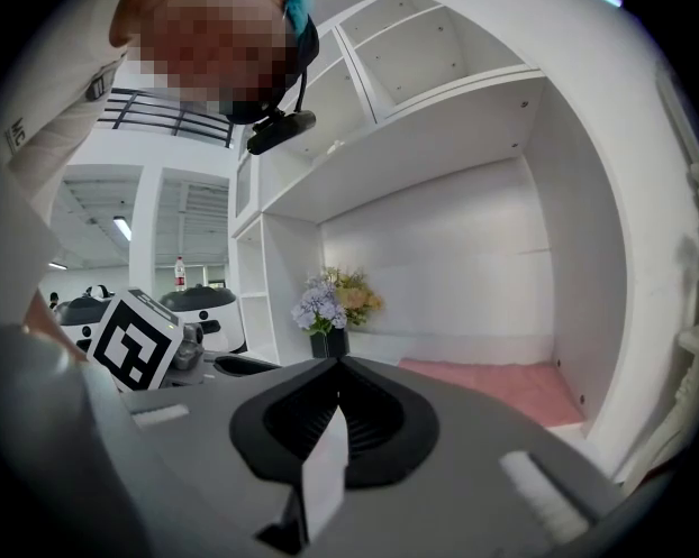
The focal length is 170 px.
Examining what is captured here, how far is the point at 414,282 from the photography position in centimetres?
45.5

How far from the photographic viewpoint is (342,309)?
0.430 m

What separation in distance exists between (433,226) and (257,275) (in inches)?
27.72

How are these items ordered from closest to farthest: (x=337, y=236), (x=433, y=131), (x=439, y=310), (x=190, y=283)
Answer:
(x=433, y=131), (x=439, y=310), (x=337, y=236), (x=190, y=283)

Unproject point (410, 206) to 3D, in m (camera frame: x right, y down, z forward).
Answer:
(0.174, -0.206, 0.443)

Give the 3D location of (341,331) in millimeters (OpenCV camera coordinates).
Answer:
(-28, 179, 558)

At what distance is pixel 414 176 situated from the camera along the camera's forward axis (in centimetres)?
38.3

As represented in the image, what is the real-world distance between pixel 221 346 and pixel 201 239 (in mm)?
3925

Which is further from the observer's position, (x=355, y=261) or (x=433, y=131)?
(x=355, y=261)

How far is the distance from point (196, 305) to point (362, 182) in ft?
3.450

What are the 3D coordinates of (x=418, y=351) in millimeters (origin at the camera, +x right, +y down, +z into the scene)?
(196, 206, 441)

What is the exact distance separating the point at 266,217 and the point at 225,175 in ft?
6.010

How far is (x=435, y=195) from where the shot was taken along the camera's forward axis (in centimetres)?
40.0

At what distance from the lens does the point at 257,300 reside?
0.688 meters

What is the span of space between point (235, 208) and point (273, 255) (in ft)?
1.176

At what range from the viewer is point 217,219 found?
2662mm

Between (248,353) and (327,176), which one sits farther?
(248,353)

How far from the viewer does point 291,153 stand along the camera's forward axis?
1.842 ft

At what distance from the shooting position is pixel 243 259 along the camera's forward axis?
65.4 centimetres

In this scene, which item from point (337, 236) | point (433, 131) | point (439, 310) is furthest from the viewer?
point (337, 236)

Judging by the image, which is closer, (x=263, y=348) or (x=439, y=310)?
(x=439, y=310)

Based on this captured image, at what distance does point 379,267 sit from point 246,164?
66.4 centimetres

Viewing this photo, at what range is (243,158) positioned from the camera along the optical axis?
552 mm
